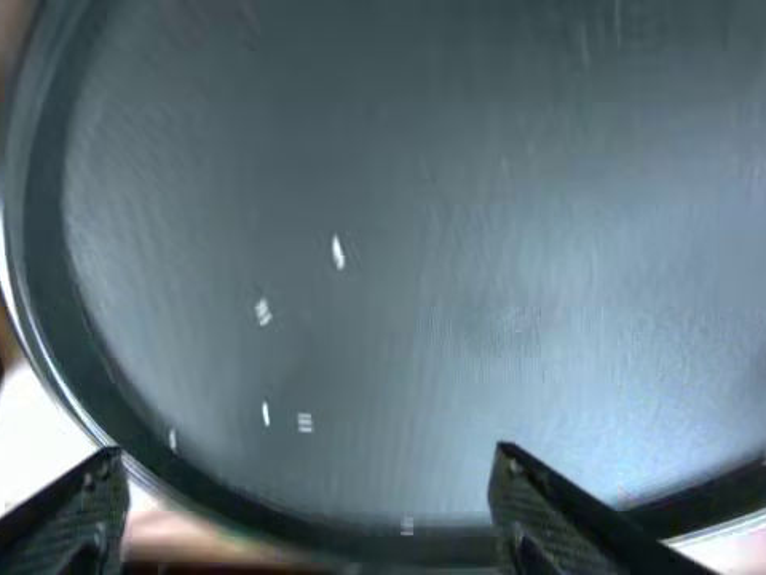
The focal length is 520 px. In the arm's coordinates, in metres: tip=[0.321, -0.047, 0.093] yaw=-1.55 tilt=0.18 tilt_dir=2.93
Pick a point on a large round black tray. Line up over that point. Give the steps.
Large round black tray: pixel (441, 240)
Spot straight below the gripper: (323, 214)
Error right in the image: about 0.041 m
Error up in the image: about -0.010 m
Image right, in the arm's axes = (cos(yaw), sin(yaw)) = (cos(-1.55), sin(-1.55)) = (0.021, -1.000)
Image up, in the arm's axes = (-sin(yaw), cos(yaw)) = (1.000, 0.021)
Move = error right * image right + error up * image up = 0.041 * (0.021, -1.000) + (-0.010) * (1.000, 0.021) = (-0.009, -0.041) m
Target = tip + move = (0.321, -0.047) + (-0.009, -0.041) = (0.312, -0.088) m
Length of the move = sqrt((-0.009)^2 + (-0.041)^2) = 0.042 m
Lined up before the move (within 0.02 m)? 0.042 >= 0.02, so no
